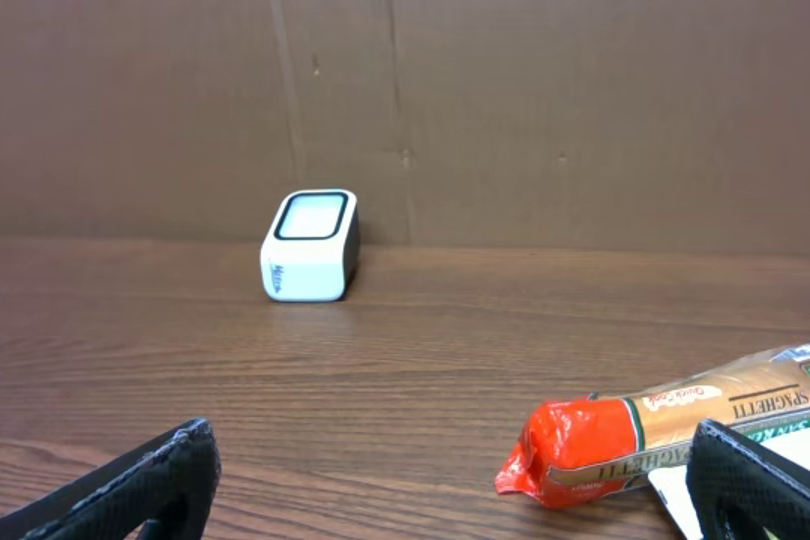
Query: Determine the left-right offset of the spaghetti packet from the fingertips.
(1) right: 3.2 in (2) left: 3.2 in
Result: 1
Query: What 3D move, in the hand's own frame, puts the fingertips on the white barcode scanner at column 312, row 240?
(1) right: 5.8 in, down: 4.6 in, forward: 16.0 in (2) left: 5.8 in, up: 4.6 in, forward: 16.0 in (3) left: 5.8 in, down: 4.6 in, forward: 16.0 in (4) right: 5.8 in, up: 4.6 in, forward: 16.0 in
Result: 3
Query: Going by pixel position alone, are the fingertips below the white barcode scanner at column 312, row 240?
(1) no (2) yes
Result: 2
